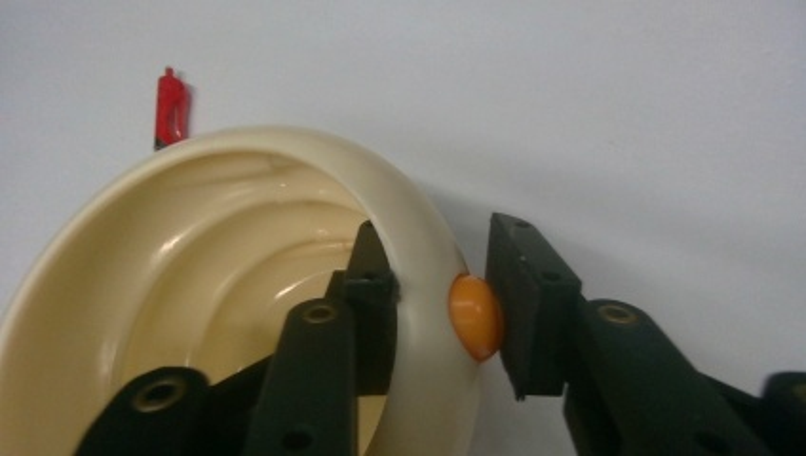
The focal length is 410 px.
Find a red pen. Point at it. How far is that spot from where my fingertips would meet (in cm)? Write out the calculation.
Where the fingertips would meet: pixel (435, 251), depth: about 11.2 cm
Red pen: pixel (172, 90), depth: about 22.9 cm
Forward = object depth - fingertip depth = 22.9 - 11.2 = 11.7 cm
Right of the fingertips: about -13.7 cm
Down from the fingertips: about -8.3 cm
Straight-line distance = sqrt(forward^2 + right^2 + down^2) = sqrt(11.7^2 + (-13.7)^2 + (-8.3)^2) = 19.8 cm
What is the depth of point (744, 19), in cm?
19.3
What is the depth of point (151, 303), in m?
0.10
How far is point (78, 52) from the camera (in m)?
0.27
